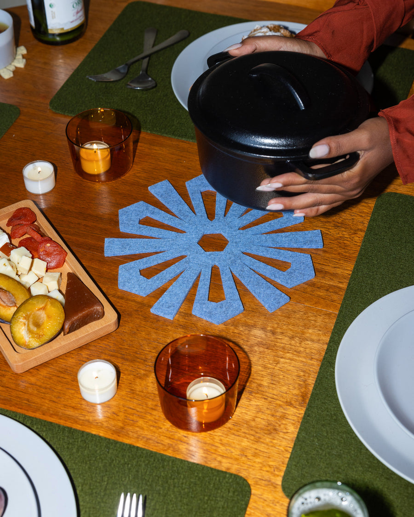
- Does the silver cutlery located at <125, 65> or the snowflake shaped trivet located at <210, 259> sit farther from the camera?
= silver cutlery
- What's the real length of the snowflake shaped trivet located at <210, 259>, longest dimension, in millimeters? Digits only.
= 234
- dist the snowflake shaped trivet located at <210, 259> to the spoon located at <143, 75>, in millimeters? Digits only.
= 338
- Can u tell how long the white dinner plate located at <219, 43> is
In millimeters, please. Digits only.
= 259
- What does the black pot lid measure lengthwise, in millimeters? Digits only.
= 178
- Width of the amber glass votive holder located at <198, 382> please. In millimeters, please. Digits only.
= 78
